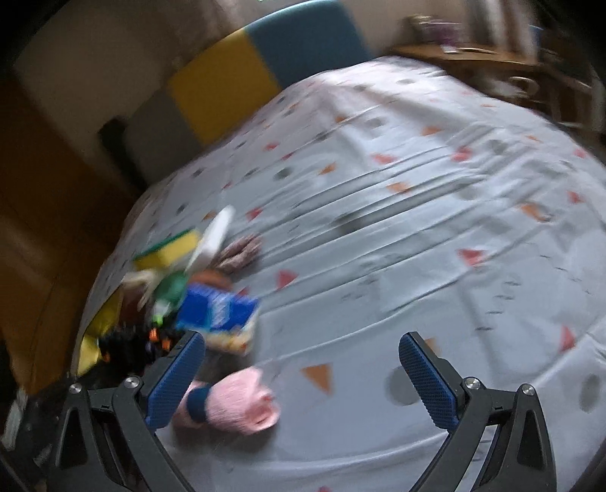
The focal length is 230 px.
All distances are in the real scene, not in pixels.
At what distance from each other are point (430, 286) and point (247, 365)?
0.179m

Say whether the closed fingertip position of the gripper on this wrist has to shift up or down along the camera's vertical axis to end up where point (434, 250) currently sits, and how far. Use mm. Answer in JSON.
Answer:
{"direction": "up", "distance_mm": 48}

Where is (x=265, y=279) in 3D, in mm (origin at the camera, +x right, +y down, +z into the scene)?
(-39, 17, 252)

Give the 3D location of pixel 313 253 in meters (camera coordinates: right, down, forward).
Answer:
(0.012, -0.011, 0.244)

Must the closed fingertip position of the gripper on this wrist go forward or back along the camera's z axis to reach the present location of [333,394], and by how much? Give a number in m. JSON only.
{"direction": "forward", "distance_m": 0.030}

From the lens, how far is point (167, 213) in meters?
0.509

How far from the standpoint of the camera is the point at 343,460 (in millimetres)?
124

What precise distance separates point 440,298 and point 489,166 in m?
0.187

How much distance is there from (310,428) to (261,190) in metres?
0.328

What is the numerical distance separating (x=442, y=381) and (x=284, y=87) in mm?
902

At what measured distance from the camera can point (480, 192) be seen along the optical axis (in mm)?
188

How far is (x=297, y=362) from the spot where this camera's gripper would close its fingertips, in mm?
75

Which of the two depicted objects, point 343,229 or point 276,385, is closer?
point 276,385

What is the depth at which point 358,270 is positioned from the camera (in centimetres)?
21.1

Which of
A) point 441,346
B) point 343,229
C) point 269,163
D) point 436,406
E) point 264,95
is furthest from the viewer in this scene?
point 264,95

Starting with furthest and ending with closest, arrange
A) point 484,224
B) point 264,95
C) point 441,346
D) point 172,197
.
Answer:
point 264,95, point 172,197, point 484,224, point 441,346

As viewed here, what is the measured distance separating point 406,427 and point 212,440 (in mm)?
176

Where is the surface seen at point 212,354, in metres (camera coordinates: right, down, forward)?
(-0.096, 0.098, 0.226)

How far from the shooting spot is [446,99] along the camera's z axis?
267 millimetres

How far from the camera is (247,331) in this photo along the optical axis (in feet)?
0.659

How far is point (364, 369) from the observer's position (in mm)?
161

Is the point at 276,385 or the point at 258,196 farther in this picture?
the point at 258,196

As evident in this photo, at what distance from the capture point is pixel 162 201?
55.9 centimetres

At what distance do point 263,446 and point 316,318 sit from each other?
12.6 cm

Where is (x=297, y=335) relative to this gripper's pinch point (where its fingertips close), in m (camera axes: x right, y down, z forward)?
(-0.004, 0.027, 0.072)

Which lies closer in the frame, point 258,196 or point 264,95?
point 258,196

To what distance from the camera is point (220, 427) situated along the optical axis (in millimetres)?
144
